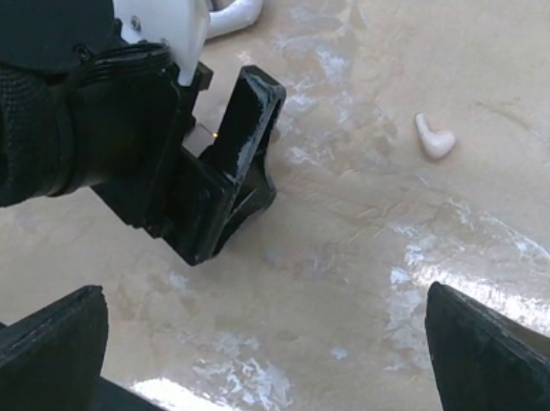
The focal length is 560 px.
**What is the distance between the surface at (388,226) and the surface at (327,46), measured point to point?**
Somewhere around 0.129 metres.

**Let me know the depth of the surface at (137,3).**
That's 0.217 metres.

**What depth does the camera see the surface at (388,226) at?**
Estimated at 0.323 metres.

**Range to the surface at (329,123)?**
Depth: 0.353 metres.

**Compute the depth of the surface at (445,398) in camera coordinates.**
Its depth is about 0.131 metres.

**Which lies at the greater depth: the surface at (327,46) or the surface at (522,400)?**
The surface at (327,46) sits farther back.

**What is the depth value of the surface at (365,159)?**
Roughly 0.339 metres.

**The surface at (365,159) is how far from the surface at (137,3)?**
About 0.170 metres, straight-line.

